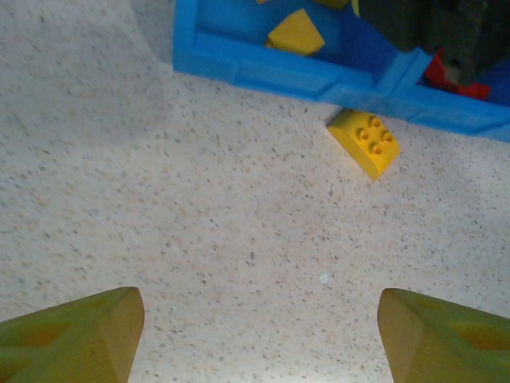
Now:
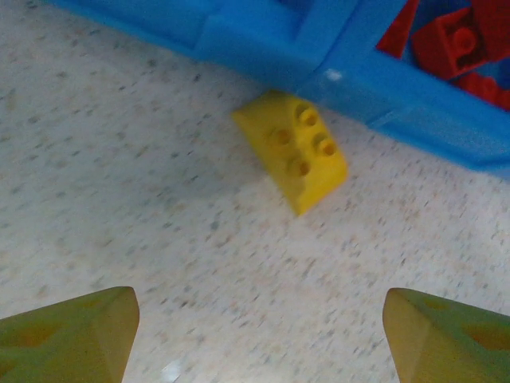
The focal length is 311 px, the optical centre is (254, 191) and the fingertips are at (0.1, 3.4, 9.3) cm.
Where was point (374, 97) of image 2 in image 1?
[413, 107]
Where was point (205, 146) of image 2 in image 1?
[317, 148]
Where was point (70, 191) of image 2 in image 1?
[255, 185]
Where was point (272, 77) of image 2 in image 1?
[352, 104]
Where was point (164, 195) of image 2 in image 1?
[302, 179]
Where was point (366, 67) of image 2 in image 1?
[409, 93]
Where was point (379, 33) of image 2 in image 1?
[417, 79]
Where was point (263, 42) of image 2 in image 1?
[360, 92]
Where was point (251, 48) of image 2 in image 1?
[352, 94]
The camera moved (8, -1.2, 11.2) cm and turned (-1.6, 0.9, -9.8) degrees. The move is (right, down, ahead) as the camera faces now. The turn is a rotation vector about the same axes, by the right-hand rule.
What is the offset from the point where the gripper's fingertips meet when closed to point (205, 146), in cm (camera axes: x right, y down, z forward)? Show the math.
Same point in image 1: (317, 148)
Lens distortion: small
Corrected for the turn = (317, 148) rotated by (1.6, -0.9, 9.8) degrees = (319, 150)
Disparity in x = 319 − 205 = 114 px
Pixels from centre = 319 − 254 = 65 px
Depth = (focal length × move right − pixels from centre × move ahead) ÷ disparity = (311 × 8 − 65 × 11.2) ÷ 114 = (2488 − 728) ÷ 114 = 1760 ÷ 114 = 15.4 cm
Right of the camera = (x − centre x) × depth ÷ focal length = (205 − 254) × 15.4 ÷ 311 = -2.4 cm
Down from the camera = (y − centre y) × depth ÷ focal length = (146 − 191) × 15.4 ÷ 311 = -2.2 cm
Offset = (right, down, depth) − fingertips = (-2.4, -2.2, 15.4) − (0.1, 3.4, 9.3) = (-2.5, -5.6, 6.1) cm
Is that point where the fingertips would close? no
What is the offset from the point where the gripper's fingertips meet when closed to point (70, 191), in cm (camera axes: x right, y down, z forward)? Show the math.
Same point in image 1: (255, 185)
Lens distortion: small
Corrected for the turn = (255, 185) rotated by (1.6, -0.9, 9.8) degrees = (252, 176)
Disparity in x = 252 − 70 = 182 px
Pixels from centre = 252 − 254 = -2 px
Depth = (focal length × move right − pixels from centre × move ahead) ÷ disparity = (311 × 8 − (-2) × 11.2) ÷ 182 = (2488 − (-22.4)) ÷ 182 = 2510.4 ÷ 182 = 13.8 cm
Right of the camera = (x − centre x) × depth ÷ focal length = (70 − 254) × 13.8 ÷ 311 = -8.2 cm
Down from the camera = (y − centre y) × depth ÷ focal length = (191 − 191) × 13.8 ÷ 311 = 0.0 cm
Offset = (right, down, depth) − fingertips = (-8.2, 0.0, 13.8) − (0.1, 3.4, 9.3) = (-8.3, -3.4, 4.5) cm
Is that point where the fingertips would close? no
